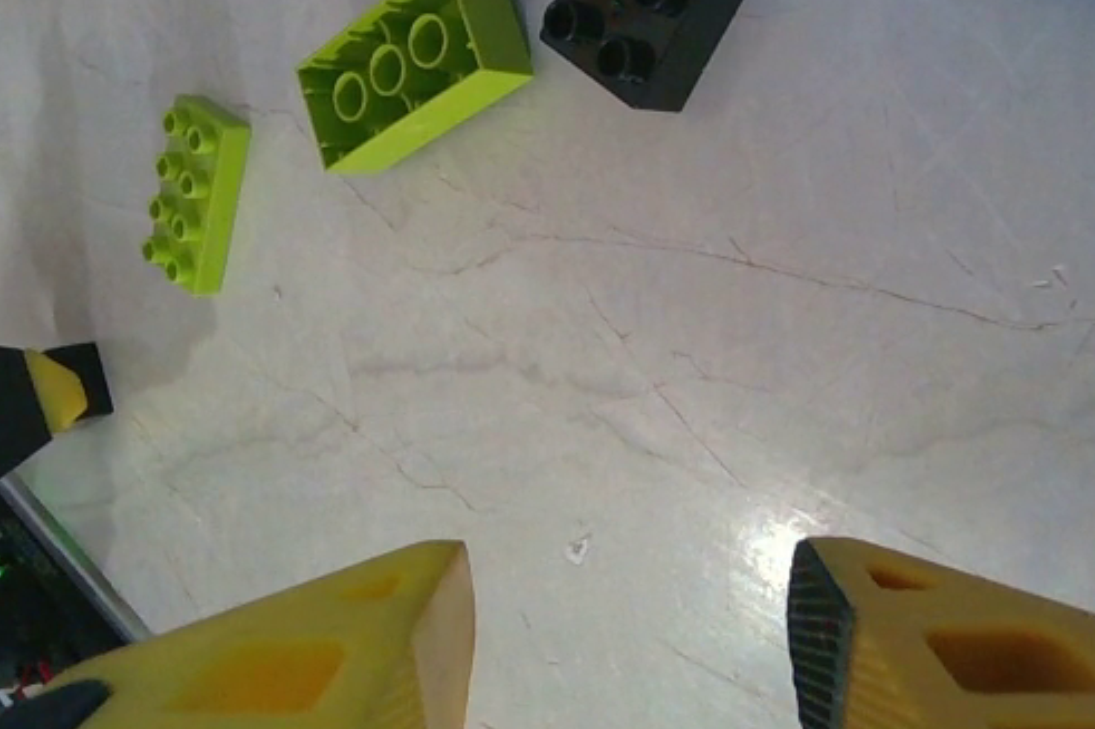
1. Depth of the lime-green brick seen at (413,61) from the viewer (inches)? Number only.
8.5
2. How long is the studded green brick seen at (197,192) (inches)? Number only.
2.5
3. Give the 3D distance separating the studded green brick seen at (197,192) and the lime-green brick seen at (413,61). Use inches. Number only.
4.7
